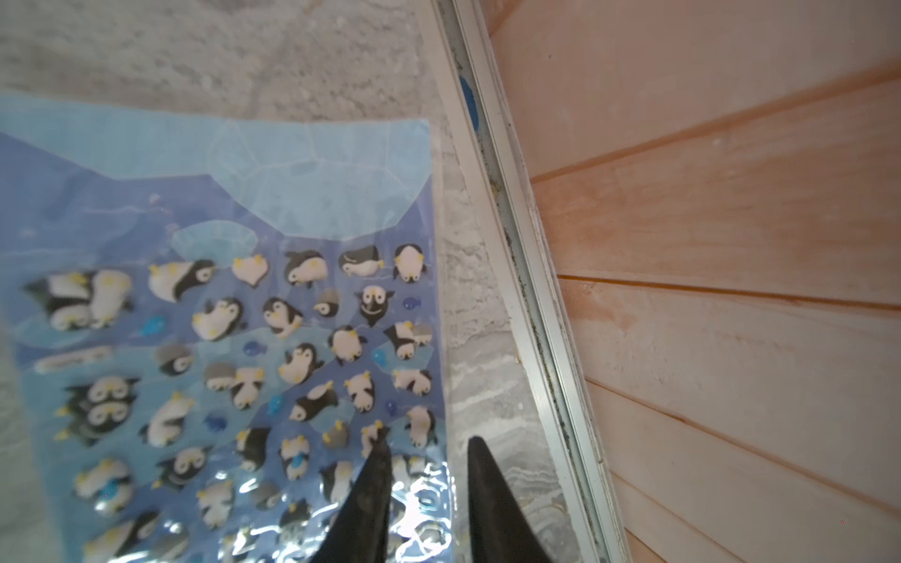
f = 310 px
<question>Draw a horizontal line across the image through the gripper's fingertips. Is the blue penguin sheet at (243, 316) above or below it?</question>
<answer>In the image, the blue penguin sheet at (243, 316) is above the gripper's fingertips.</answer>
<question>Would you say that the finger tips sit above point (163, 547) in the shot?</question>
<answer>Yes.</answer>
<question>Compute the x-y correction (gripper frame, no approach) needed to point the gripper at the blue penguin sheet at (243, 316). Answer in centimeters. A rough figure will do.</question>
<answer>Move the gripper 5 centimetres to the left and 4 centimetres up.</answer>
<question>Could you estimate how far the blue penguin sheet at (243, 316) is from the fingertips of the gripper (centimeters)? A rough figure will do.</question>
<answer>7 centimetres in a straight line.</answer>
